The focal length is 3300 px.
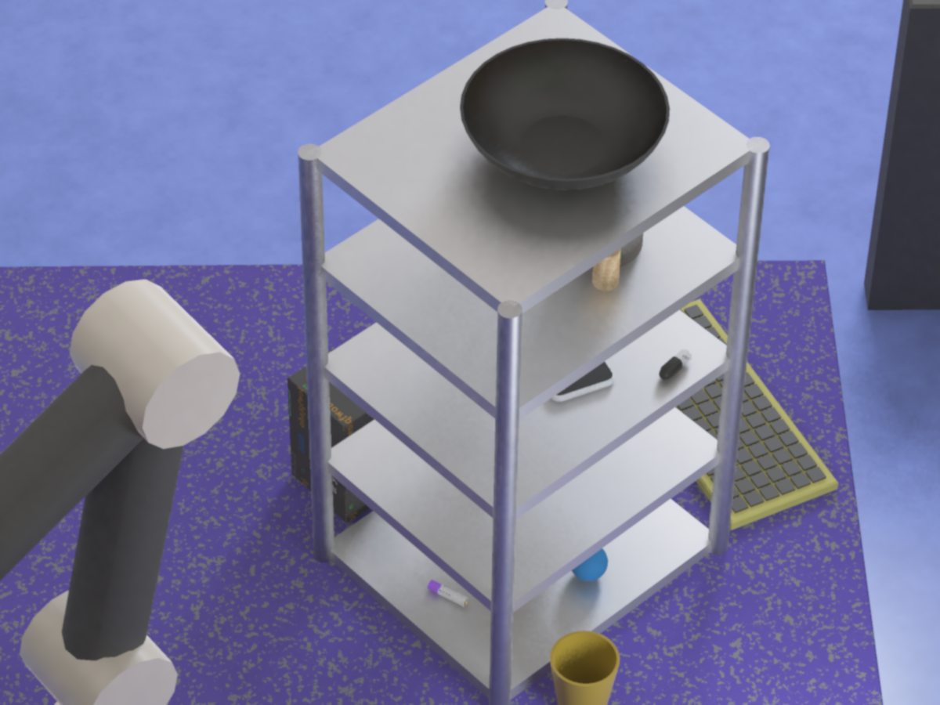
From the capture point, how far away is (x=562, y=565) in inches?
127.32

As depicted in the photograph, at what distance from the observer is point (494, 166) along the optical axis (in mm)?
2965

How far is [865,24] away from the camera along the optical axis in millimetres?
5424

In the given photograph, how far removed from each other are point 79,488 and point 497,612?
48.3 centimetres

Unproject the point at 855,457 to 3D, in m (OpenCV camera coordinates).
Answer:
(0.558, 0.153, 4.779)

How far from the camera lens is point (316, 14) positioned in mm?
5429

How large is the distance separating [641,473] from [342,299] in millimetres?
525

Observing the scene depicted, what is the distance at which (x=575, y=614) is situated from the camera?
11.060ft

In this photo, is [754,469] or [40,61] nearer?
[754,469]

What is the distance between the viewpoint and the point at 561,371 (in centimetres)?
302.7

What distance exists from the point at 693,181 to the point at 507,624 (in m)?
0.493

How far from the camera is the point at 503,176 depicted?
9.842ft

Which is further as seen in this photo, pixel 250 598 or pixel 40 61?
pixel 40 61

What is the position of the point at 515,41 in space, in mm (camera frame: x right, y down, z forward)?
(43, -294, 3125)

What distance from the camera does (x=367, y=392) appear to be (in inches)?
125.87

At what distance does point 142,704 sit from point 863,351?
6.643 ft

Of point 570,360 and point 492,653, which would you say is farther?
point 492,653
